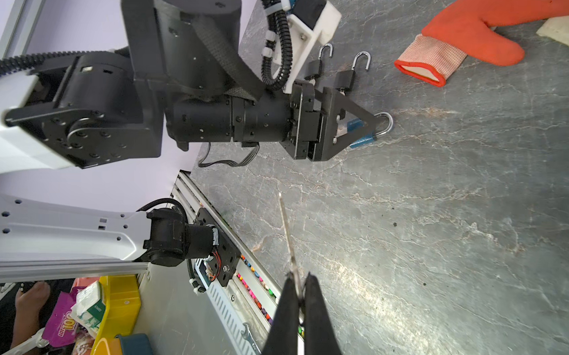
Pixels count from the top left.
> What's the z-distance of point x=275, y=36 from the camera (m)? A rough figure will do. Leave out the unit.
0.20
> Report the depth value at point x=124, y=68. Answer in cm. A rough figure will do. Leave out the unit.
18
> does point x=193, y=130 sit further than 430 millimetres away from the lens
No.
